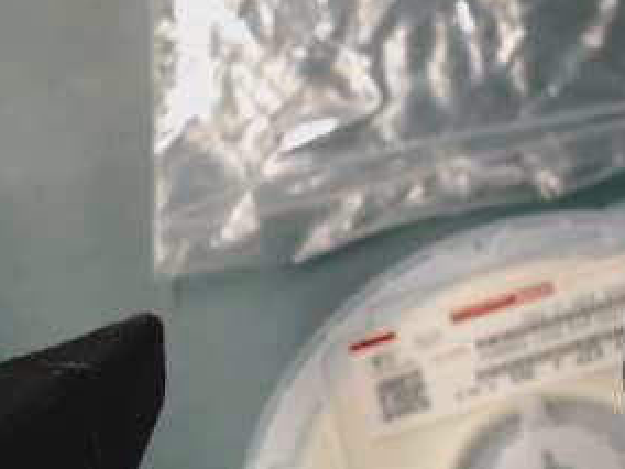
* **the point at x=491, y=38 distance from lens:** 476 mm
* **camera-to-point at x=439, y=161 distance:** 456 mm
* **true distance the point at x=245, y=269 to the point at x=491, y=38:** 113 mm
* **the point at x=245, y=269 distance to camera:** 454 mm
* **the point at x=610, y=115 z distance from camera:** 448 mm
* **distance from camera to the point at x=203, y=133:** 491 mm
